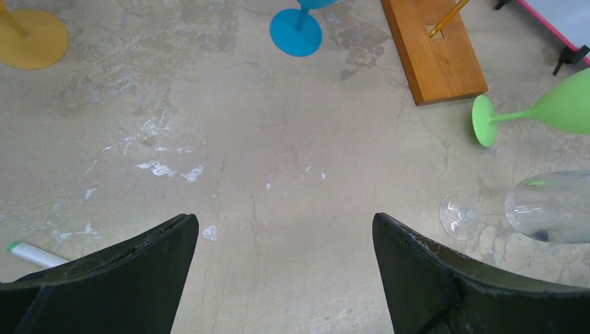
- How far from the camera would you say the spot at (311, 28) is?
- 42 centimetres from the camera.
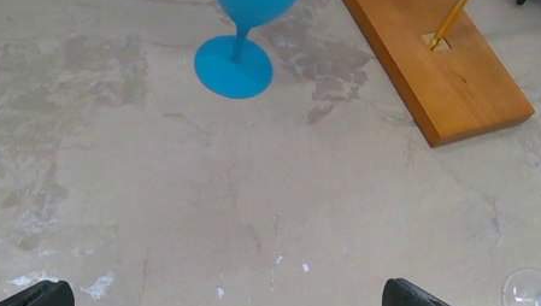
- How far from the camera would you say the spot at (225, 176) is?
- 43 centimetres from the camera.
